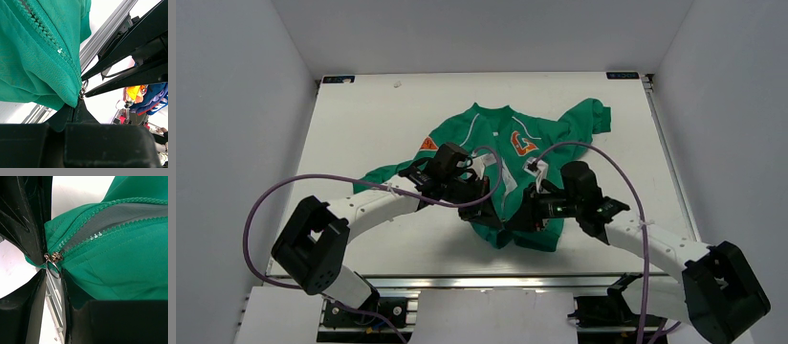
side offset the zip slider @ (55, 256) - right: 0.002m
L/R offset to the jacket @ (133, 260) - right: 0.064m
